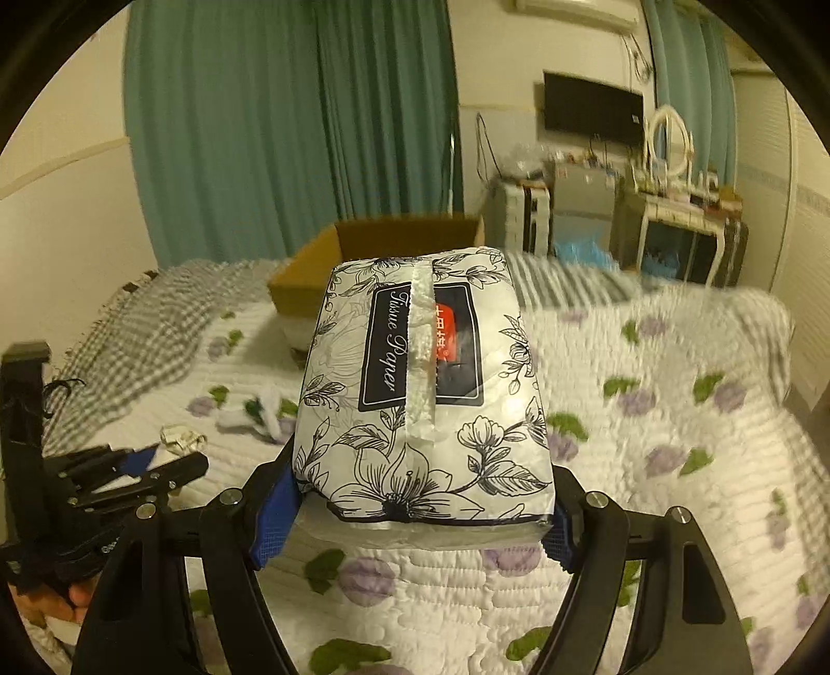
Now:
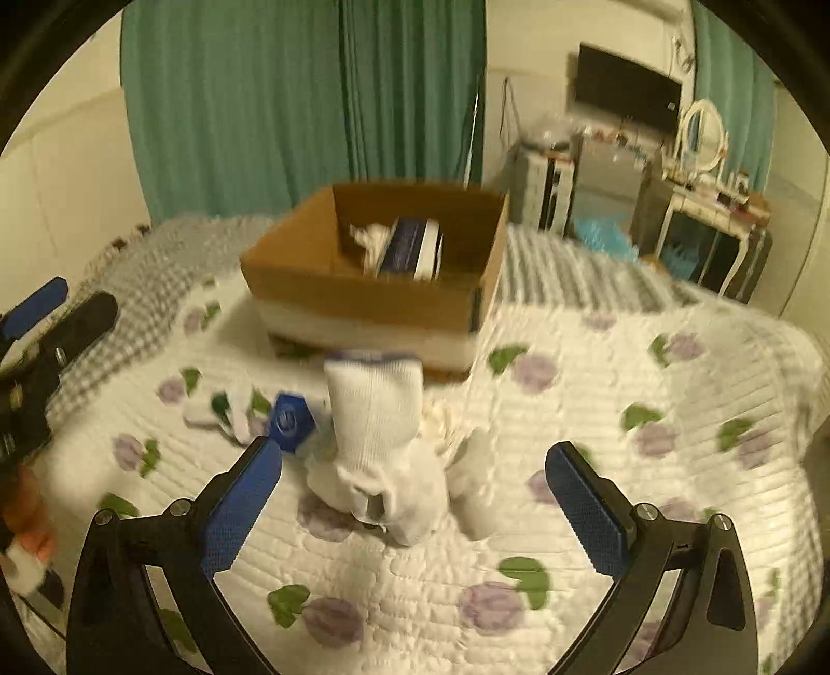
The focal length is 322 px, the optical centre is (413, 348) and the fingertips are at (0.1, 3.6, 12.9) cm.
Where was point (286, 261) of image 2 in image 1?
[310, 282]
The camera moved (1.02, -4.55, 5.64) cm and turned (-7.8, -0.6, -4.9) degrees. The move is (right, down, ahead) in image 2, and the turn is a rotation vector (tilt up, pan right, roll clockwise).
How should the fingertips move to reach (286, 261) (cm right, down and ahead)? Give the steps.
In image 1: (310, 282)
Lens distortion: too large to triangulate
Depth by eye ≈ 31.6 cm
Right of the camera ≈ -13.7 cm
Down from the camera ≈ -9.3 cm
From the fingertips = (right, down, depth) − fingertips = (-13.7, -9.3, 31.6) − (0.1, 3.6, 12.9) = (-13.8, -12.9, 18.7) cm
Between the fingers? no
